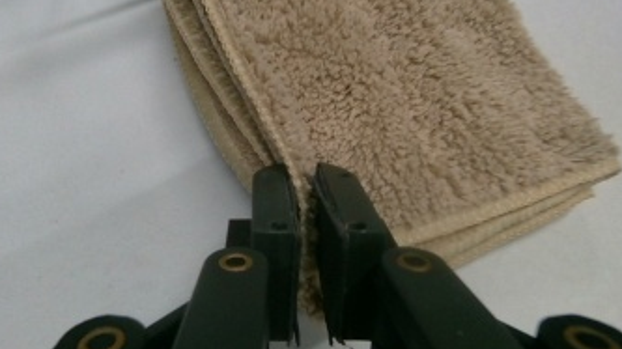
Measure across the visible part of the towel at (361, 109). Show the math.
Real span ≈ 12.6 cm
Endpoints: (198, 109), (583, 109)
Span in the image = 583 - 198 = 385 px
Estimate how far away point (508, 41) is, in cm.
14.4
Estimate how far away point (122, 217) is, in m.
0.116
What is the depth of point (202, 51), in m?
0.112
